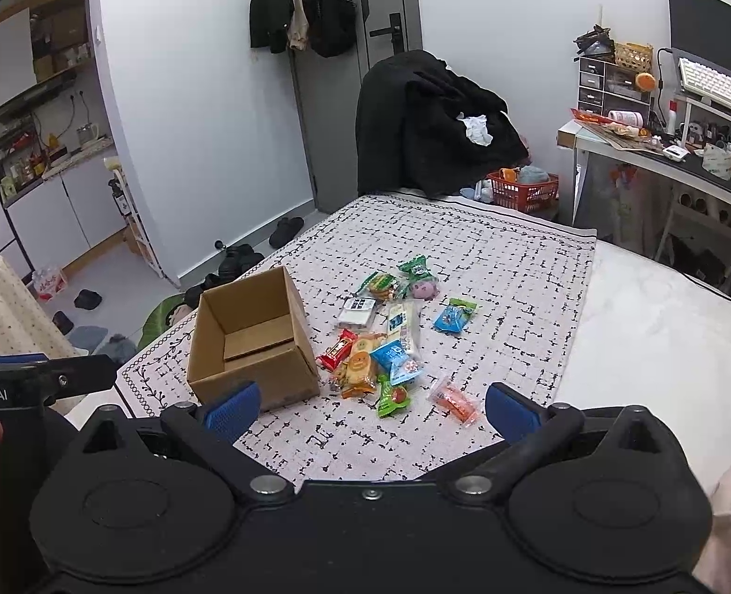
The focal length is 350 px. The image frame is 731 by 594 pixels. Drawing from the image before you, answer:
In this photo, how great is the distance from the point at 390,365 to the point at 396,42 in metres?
1.272

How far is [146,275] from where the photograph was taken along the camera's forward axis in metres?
1.671

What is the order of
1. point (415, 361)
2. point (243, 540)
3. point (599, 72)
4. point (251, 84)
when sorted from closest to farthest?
point (243, 540)
point (415, 361)
point (599, 72)
point (251, 84)

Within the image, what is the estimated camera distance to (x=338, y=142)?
1614mm

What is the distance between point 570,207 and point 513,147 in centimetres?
24.6

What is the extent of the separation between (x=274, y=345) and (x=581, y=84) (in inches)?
39.11

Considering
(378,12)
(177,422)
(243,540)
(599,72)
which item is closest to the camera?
(243,540)

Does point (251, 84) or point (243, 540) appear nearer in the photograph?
point (243, 540)

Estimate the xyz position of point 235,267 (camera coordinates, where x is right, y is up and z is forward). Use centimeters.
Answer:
(-58.2, 13.3, 148.7)

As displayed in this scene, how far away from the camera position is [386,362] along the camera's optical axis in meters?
0.436

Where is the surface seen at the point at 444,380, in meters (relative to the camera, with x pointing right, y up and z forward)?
(0.100, -0.107, 0.430)

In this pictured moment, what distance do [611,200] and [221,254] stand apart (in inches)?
63.73

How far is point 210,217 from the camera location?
1508mm

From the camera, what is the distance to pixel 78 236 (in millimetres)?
1859

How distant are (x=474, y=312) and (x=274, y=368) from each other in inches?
12.16

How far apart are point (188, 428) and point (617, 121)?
0.964m

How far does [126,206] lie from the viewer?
140.0 cm

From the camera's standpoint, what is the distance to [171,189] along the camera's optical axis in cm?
130.6

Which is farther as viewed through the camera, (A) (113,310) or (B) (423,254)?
(A) (113,310)

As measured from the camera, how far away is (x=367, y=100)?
847 mm

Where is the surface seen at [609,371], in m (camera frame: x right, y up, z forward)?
(0.344, -0.104, 0.398)

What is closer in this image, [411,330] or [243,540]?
[243,540]

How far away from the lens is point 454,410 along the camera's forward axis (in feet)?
1.269
